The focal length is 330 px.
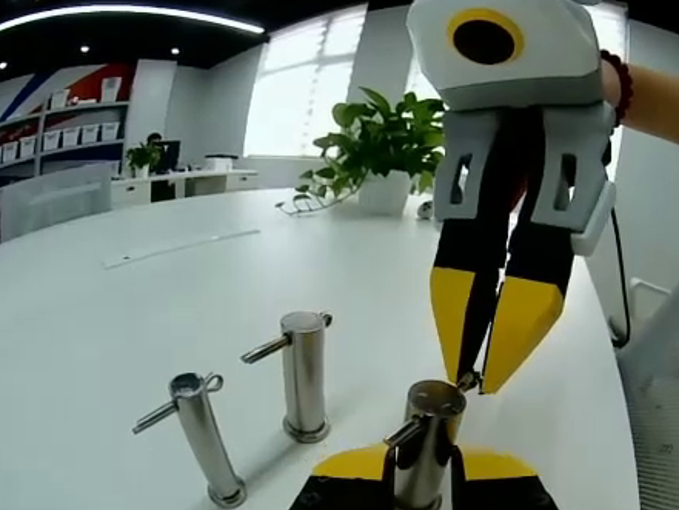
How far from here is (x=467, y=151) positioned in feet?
0.43

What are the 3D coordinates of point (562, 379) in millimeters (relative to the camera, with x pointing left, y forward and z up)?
(-171, 195, -95)

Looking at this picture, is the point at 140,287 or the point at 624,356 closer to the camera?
the point at 624,356

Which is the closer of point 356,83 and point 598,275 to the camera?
point 598,275

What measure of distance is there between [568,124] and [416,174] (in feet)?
2.49

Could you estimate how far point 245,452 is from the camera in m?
0.14

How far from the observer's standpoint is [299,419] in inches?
5.65

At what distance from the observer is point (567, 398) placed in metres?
0.17

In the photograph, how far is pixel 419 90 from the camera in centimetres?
250.5

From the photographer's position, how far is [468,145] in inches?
5.18

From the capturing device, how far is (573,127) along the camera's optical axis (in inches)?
3.77

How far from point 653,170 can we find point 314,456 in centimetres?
257.4

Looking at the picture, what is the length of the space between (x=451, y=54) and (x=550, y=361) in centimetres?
24.9

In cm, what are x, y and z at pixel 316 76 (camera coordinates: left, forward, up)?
(36.3, 324.8, 198.5)

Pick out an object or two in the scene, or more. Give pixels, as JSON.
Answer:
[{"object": "cotter pin", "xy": [404, 433]}]

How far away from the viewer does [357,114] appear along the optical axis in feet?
2.77

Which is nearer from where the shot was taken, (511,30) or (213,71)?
(511,30)

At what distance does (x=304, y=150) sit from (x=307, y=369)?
3544 millimetres
